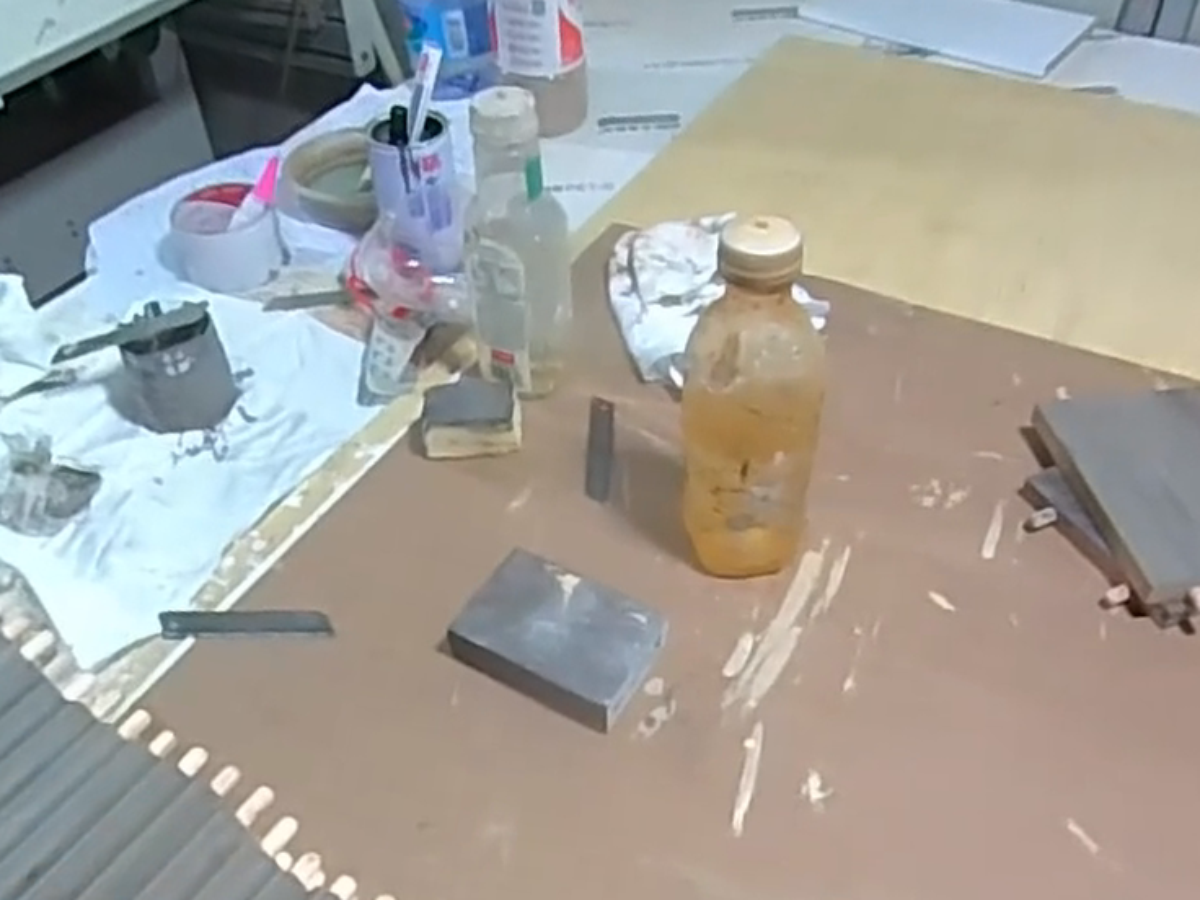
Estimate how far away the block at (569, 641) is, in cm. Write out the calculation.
Edge pixels: (474, 591), (645, 680)
Physical size ≈ 10.3 cm
Size in the image = √((645 − 474)² + (680 − 591)²) = 193 px
Focal length ≈ 1100 px
Distance from the camera = focal length × physical size / size in the image = 1100 × 10.3 / 193 = 58.7 cm
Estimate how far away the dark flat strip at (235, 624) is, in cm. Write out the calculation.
Edge pixels: (160, 624), (331, 623)
Physical size ≈ 9.7 cm
Size in the image = √((331 − 160)² + (624 − 623)²) = 171 px
Distance from the camera = focal length × physical size / size in the image = 1100 × 9.7 / 171 = 62.4 cm
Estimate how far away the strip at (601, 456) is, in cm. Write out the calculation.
Edge pixels: (602, 397), (596, 501)
Physical size ≈ 6.8 cm
Size in the image = √((602 − 596)² + (501 − 397)²) = 104 px
Distance from the camera = focal length × physical size / size in the image = 1100 × 6.8 / 104 = 71.9 cm
